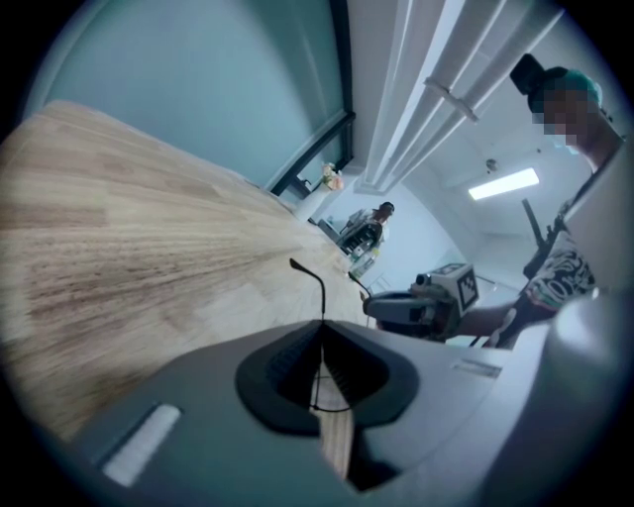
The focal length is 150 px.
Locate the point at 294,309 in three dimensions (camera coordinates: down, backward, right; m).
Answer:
(0.089, -0.206, -0.033)

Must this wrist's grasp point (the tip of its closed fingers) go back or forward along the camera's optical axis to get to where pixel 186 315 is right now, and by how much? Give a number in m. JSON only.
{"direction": "back", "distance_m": 0.020}

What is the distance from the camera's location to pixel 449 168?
2.369 m

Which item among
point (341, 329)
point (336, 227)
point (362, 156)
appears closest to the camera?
point (341, 329)

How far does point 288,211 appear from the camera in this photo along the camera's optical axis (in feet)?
2.541

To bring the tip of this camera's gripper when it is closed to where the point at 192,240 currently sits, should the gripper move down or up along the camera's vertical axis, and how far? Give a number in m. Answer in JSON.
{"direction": "up", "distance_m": 0.063}

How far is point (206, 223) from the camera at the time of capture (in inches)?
7.51

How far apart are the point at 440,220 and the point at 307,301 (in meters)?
3.969

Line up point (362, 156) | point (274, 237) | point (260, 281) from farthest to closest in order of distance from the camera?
point (362, 156), point (274, 237), point (260, 281)

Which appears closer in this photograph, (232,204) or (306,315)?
(306,315)

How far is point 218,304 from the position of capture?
12.2cm

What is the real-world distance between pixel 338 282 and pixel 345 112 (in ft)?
5.436

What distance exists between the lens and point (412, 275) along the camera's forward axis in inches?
119.03

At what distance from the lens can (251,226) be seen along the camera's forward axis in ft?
0.992

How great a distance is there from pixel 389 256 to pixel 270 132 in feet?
10.107

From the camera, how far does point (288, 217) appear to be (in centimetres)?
65.8

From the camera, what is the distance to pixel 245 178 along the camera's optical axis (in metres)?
0.602

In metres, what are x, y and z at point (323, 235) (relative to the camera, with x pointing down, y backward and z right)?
(-0.096, -1.127, 0.044)

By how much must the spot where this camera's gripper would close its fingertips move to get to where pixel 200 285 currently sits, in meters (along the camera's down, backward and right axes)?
(-0.017, -0.010, -0.119)

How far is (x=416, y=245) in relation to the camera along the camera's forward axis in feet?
9.817

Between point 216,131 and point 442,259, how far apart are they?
13.994 ft

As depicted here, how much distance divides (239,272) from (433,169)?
4.315 m

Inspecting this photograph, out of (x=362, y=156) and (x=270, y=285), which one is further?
(x=362, y=156)

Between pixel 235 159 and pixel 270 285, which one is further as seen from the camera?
pixel 235 159

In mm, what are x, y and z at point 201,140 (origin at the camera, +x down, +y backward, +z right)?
(-569, -568, -611)

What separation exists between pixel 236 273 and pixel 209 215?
119 millimetres

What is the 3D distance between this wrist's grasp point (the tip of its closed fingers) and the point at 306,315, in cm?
11.8
